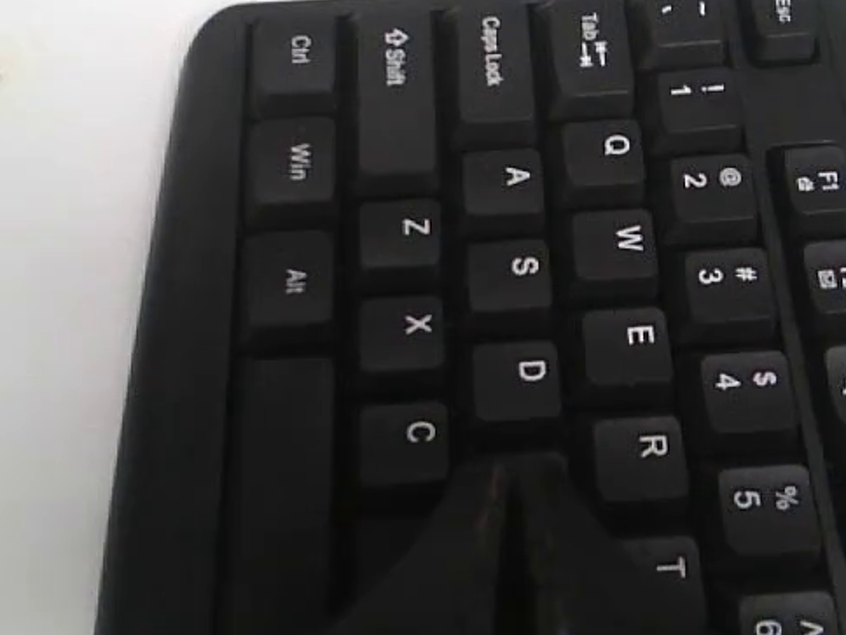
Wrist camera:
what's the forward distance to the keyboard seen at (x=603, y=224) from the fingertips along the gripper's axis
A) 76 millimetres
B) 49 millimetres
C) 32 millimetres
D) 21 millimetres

B) 49 millimetres

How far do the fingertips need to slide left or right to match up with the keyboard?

Right 17 millimetres.

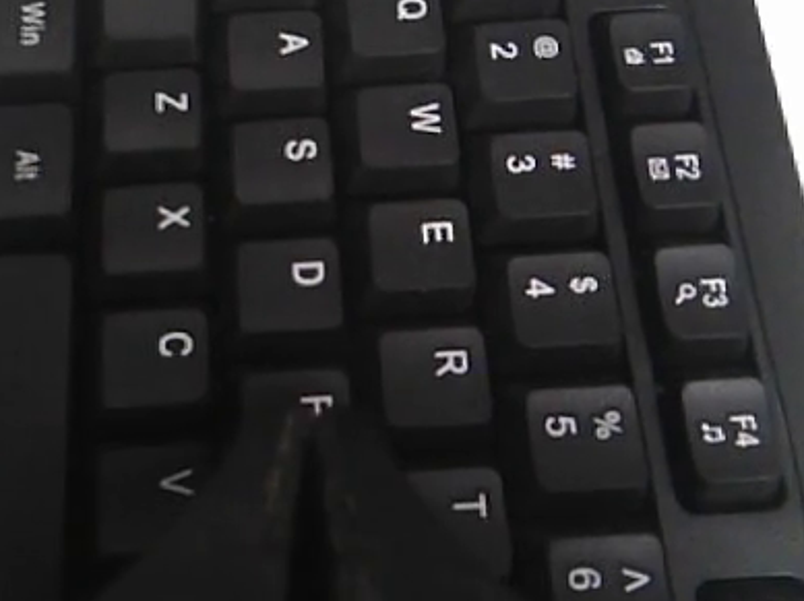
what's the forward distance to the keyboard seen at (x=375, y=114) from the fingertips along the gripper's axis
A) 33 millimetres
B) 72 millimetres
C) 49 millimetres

C) 49 millimetres

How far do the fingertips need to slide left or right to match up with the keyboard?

Right 11 millimetres.

